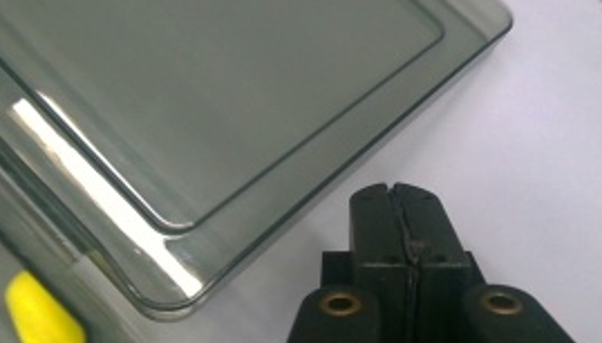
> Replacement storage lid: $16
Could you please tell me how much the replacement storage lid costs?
The replacement storage lid costs $16.
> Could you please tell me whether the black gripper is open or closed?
The gripper is closed.
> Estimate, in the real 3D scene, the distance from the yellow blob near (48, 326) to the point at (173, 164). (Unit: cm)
Approx. 4.5 cm.
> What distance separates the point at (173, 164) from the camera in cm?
Approx. 12.5 cm.
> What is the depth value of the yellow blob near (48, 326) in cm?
Approx. 10.1 cm.
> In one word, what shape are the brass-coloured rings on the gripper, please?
Round
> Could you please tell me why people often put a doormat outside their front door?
People use a doormat so that they can wipe dirt off their shoes before going inside.
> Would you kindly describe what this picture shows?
A black gripper is over a pale surface beside a see-through grey plastic object with a raised rim, and part of something yellow is at the lower left.
